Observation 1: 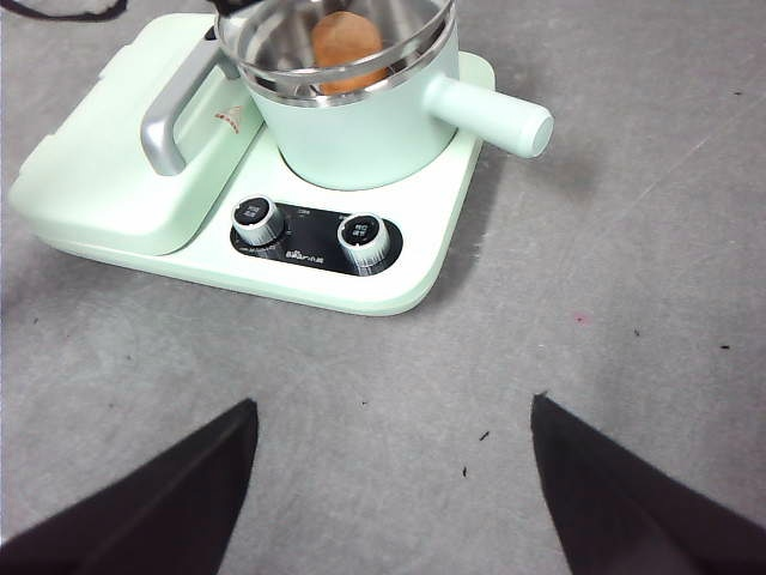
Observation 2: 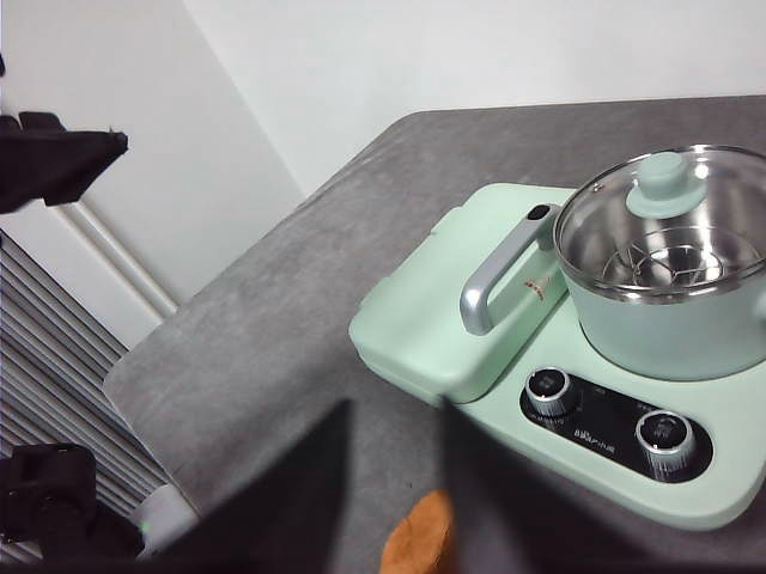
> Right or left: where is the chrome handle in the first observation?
left
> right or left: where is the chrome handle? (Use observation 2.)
right
